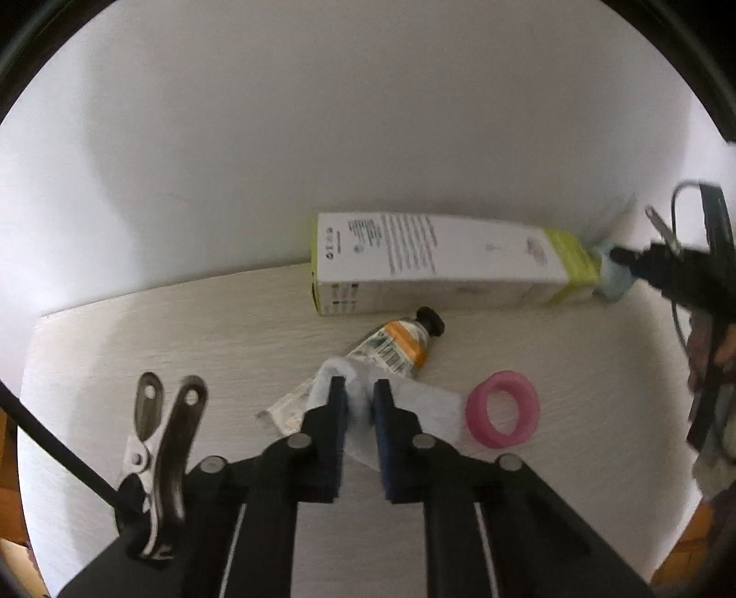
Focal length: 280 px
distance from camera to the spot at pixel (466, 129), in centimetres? 14.5cm
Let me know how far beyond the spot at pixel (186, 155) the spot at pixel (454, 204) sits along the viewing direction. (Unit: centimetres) 7.5cm
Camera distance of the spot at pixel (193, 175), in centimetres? 13.5cm
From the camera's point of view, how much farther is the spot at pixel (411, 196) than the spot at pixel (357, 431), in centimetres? 8.1cm
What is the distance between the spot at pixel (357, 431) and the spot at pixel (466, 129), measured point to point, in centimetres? 18.6cm
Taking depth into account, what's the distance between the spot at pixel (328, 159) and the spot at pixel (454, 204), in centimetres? 10.5cm
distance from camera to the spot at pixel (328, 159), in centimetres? 15.1cm
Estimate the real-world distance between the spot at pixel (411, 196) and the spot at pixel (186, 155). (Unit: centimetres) 15.4cm
